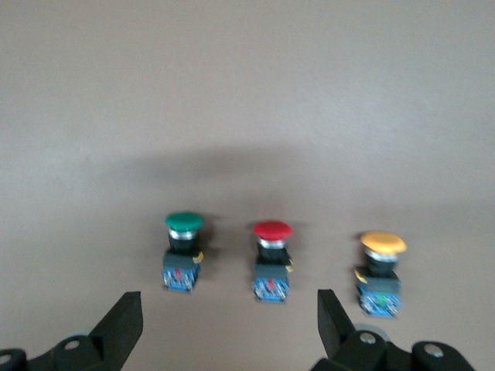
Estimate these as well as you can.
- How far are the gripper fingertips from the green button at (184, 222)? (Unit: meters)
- about 0.153 m
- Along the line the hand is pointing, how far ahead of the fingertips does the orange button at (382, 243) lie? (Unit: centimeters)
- about 12.3 cm
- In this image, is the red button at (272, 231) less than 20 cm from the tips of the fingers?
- yes
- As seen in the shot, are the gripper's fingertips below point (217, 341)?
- no
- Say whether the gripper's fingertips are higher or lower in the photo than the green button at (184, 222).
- lower
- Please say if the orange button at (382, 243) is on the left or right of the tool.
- right
